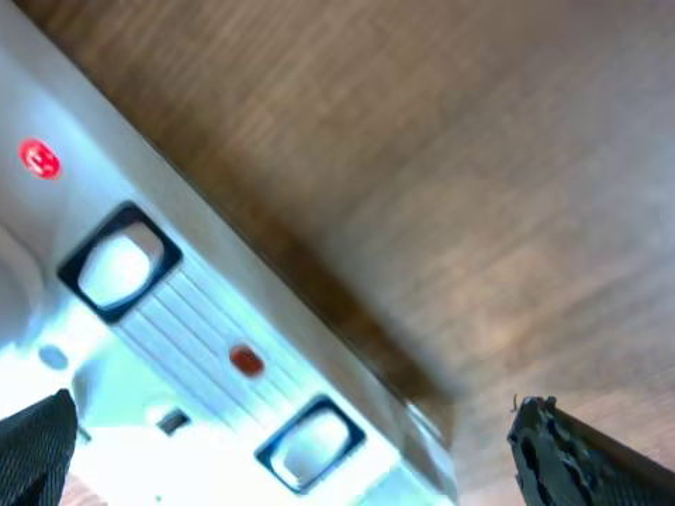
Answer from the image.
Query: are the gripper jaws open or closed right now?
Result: The jaws are open, with a wide gap between them.
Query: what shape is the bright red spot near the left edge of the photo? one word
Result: Round
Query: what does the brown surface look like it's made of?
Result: It looks like wood or a wood-effect laminate.
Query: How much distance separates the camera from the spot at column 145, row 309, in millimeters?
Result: 86mm
